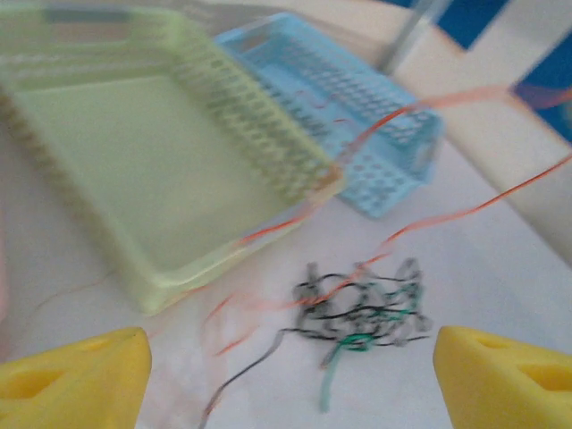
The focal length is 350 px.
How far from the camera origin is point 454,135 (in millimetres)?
710

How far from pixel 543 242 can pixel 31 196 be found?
0.723 m

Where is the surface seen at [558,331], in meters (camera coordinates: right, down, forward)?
(0.362, 0.156, 0.463)

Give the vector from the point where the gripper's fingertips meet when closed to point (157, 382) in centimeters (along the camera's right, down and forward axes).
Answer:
(-9.2, 8.3, 15.0)

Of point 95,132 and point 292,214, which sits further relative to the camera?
point 95,132

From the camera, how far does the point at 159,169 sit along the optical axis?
354mm

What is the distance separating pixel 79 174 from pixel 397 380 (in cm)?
31.0

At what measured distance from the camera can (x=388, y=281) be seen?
394 mm

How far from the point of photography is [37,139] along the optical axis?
0.259m

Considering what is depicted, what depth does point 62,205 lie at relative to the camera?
29.2 cm

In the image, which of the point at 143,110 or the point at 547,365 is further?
the point at 143,110

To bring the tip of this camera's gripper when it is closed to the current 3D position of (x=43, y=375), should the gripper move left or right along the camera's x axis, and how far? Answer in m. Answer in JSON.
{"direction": "left", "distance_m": 0.052}

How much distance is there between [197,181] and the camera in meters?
0.365

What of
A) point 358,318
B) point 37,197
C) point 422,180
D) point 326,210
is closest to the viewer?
point 37,197

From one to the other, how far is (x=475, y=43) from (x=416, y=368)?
605 millimetres

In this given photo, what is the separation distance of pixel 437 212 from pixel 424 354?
236 mm

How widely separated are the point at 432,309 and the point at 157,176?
0.329m

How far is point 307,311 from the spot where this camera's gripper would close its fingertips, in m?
0.240

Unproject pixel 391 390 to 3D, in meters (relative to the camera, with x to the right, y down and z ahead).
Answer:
(0.095, 0.158, 0.313)

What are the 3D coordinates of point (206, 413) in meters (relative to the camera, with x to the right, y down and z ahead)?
(-0.056, 0.140, 0.244)

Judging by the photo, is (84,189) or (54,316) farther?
(54,316)

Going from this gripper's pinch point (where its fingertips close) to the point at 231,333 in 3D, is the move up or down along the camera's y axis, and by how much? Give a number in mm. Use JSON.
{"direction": "down", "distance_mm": 63}

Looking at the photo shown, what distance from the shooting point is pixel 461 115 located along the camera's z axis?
2.273ft

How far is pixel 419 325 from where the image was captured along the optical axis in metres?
0.372

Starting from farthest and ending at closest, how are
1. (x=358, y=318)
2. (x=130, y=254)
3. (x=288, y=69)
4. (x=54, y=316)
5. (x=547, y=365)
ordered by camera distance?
(x=288, y=69)
(x=358, y=318)
(x=54, y=316)
(x=130, y=254)
(x=547, y=365)

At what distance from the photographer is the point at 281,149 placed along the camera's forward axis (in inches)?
14.71

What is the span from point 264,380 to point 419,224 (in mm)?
311
